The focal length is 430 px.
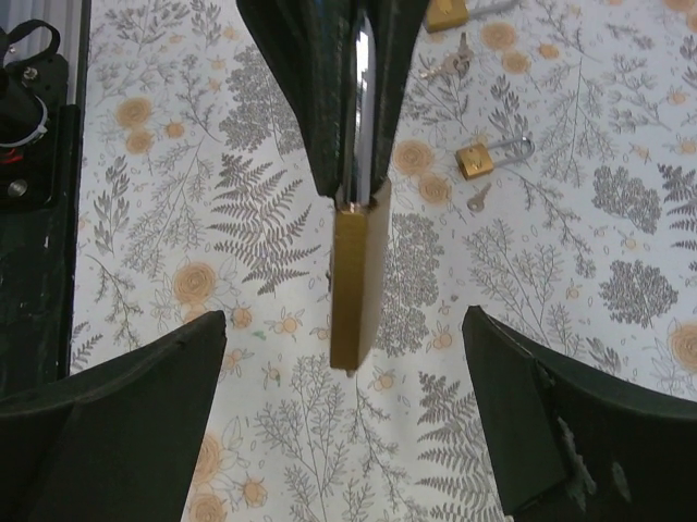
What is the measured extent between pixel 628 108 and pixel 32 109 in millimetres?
601

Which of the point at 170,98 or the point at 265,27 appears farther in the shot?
the point at 170,98

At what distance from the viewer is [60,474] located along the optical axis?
0.213 feet

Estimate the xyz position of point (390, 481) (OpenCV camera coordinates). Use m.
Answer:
(0.032, 0.164, 0.324)

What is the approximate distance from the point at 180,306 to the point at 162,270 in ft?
0.133

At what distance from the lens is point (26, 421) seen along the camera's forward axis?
0.191 feet

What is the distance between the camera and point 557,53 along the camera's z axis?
0.448 meters

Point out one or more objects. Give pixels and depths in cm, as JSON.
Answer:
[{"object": "small padlock", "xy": [476, 161], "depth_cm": 39.7}, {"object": "loose key", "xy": [477, 197], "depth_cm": 39.8}]

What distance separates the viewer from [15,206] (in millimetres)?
427

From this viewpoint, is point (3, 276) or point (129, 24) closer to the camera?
point (3, 276)

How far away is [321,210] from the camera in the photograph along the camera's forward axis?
40.4 centimetres

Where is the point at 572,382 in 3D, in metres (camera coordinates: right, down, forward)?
(0.044, 0.023, 0.084)

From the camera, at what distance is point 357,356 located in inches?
5.06

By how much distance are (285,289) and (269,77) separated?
0.795 feet

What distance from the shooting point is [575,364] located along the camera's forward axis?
0.314 ft

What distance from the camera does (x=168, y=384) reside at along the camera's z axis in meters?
0.102

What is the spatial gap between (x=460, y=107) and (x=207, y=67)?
28.0 centimetres

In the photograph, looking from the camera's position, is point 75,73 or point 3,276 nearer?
point 3,276
